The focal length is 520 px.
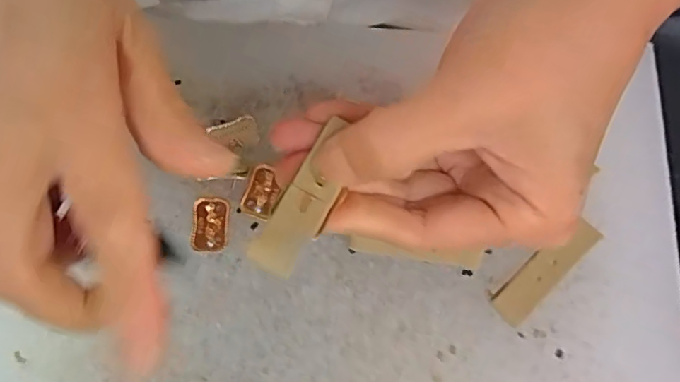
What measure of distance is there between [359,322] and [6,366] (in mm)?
168

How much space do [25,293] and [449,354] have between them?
183mm

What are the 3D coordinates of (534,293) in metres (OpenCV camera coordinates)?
(0.085, 0.047, 0.255)

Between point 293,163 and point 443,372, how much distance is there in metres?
0.125

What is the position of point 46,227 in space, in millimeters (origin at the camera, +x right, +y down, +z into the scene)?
(-80, 10, 131)

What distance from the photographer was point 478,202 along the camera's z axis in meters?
0.174

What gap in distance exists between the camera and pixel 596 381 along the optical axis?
250 millimetres

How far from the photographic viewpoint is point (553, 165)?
0.165 m

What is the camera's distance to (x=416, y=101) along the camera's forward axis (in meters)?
0.154

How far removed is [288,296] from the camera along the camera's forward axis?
249 millimetres

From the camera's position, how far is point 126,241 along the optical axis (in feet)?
0.416

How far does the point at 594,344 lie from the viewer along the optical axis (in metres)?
0.255

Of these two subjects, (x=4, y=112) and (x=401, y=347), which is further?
(x=401, y=347)

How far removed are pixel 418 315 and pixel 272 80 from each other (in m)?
0.140

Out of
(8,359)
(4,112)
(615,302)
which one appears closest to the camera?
(4,112)

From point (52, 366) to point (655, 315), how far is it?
0.908 feet

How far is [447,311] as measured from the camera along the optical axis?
25.1 centimetres

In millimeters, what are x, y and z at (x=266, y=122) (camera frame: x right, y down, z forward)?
(-40, -36, 272)

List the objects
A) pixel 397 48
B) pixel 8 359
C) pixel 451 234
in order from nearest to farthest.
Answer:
pixel 451 234 → pixel 8 359 → pixel 397 48

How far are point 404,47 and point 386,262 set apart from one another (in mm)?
117

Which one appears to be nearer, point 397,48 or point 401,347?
point 401,347

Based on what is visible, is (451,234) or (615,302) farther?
(615,302)

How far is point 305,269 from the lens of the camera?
254 mm
